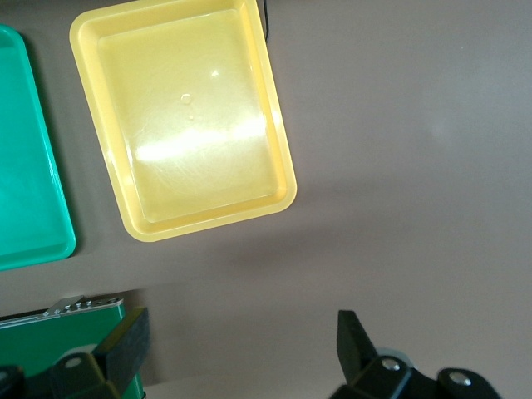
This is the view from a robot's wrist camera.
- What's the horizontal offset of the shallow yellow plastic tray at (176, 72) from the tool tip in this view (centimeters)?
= left by 12.3
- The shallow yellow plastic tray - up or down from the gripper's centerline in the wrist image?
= up
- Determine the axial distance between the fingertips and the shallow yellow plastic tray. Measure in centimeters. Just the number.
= 34.6
